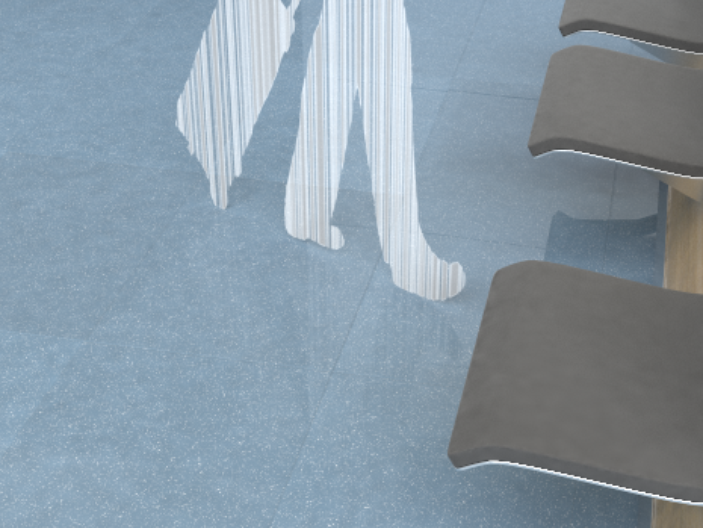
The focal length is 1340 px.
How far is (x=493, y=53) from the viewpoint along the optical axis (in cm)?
400

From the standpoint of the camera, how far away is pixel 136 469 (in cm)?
236

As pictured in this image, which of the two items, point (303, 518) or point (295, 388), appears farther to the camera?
point (295, 388)

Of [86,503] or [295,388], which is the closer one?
[86,503]

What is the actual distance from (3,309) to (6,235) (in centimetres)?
30

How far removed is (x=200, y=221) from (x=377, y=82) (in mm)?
643

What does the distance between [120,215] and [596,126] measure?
1140mm

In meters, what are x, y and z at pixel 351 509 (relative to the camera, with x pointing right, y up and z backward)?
(0.00, -0.41, -2.26)

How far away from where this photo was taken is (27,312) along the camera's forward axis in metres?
2.79

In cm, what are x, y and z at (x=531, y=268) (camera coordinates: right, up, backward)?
(29, -1, -214)

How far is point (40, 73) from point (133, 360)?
144 cm

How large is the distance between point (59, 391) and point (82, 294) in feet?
1.10

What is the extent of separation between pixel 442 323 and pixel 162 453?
2.15 feet

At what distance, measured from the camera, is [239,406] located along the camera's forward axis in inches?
98.9

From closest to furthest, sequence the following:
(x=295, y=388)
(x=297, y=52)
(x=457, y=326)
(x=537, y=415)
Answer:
(x=537, y=415)
(x=295, y=388)
(x=457, y=326)
(x=297, y=52)

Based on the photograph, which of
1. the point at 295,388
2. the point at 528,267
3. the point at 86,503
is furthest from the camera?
the point at 295,388

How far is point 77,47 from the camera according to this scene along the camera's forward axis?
13.1 feet

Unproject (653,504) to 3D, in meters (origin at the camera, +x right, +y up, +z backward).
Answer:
(0.50, -0.40, -2.18)

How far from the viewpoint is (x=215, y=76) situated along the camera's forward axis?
118 inches

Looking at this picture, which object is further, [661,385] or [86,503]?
[86,503]

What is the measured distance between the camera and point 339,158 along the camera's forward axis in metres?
2.83

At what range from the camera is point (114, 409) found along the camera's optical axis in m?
2.51

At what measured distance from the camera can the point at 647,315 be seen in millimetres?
2054
